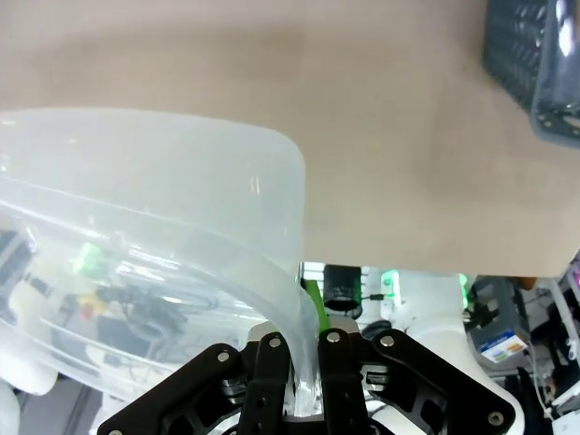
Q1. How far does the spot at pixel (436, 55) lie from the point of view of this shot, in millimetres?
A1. About 278 mm.

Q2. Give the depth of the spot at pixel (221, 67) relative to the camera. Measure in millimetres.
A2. About 312 mm.

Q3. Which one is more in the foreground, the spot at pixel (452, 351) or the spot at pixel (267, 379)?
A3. The spot at pixel (267, 379), I think.

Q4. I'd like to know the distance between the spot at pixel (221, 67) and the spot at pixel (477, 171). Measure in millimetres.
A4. The distance is about 303 mm.

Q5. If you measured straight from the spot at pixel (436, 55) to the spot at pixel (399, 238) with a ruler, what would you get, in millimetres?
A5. The distance is about 236 mm.

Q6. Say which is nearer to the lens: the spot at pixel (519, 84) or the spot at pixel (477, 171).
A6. The spot at pixel (519, 84), it seems.

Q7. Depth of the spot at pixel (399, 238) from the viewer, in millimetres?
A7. 427 mm, roughly.

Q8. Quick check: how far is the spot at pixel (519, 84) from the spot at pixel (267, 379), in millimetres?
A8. It comes to 272 mm.

